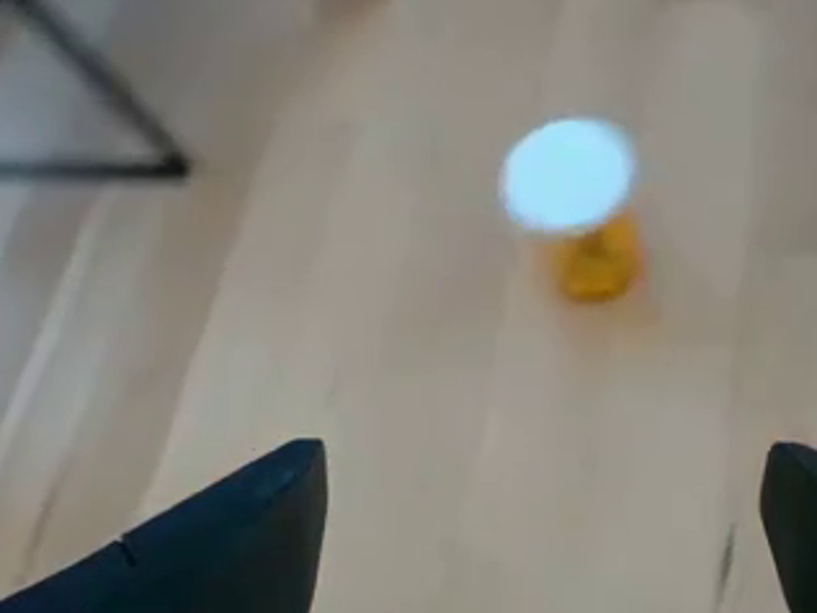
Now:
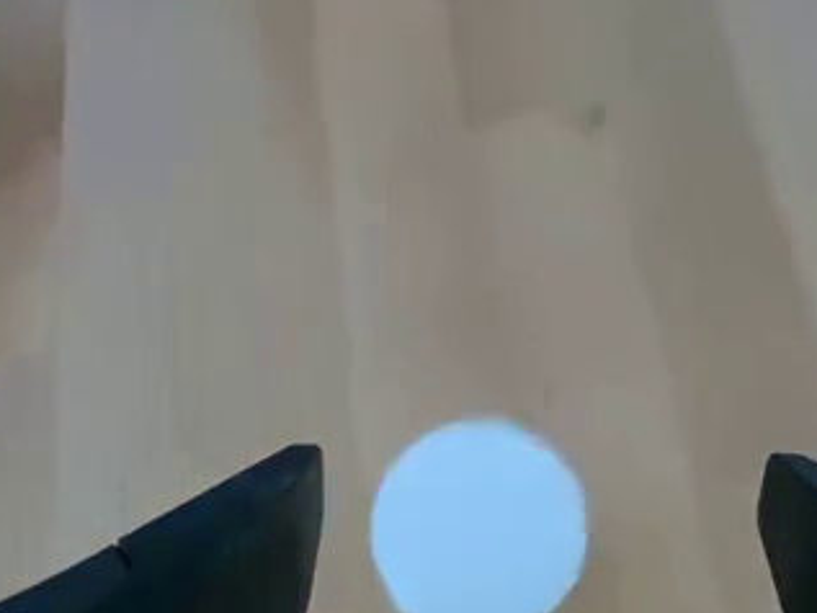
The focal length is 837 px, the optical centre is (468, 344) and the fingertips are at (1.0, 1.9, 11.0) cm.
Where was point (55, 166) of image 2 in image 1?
[388, 8]
